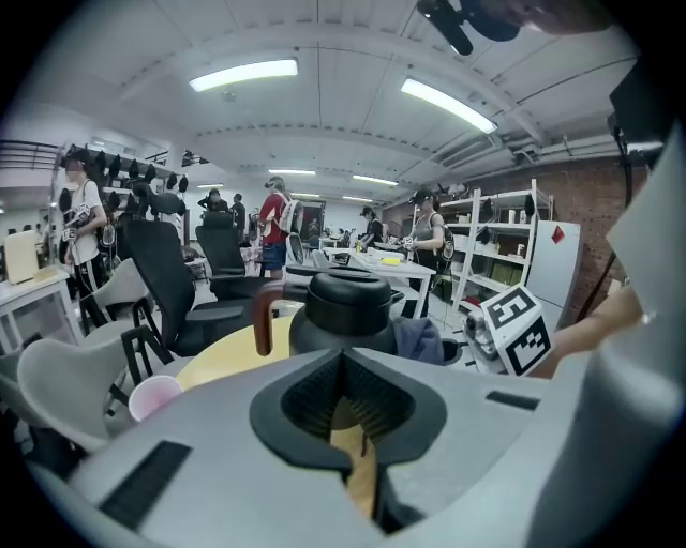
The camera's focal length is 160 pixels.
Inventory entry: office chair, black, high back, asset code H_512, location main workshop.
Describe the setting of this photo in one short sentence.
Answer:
It is a busy indoor workspace with desks, chairs, shelves and several people.
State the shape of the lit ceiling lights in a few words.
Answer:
Long, narrow rectangles
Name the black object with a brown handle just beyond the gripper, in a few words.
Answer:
A black kettle
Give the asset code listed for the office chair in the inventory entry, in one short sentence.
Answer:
The office chair's asset code is H_512.
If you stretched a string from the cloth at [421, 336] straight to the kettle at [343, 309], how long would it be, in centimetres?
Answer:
Approx. 10.9 cm
